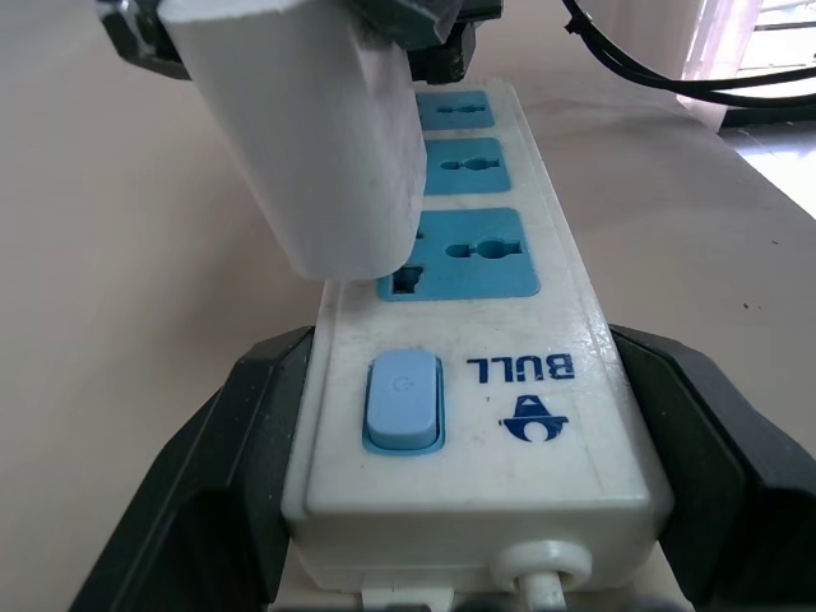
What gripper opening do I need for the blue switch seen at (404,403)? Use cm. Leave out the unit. 1.2
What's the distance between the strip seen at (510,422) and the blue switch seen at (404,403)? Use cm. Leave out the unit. 1.7
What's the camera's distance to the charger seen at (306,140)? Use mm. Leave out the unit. 70
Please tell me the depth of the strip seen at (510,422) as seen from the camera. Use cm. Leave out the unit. 8.0
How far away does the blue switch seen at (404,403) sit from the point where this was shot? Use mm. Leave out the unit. 79
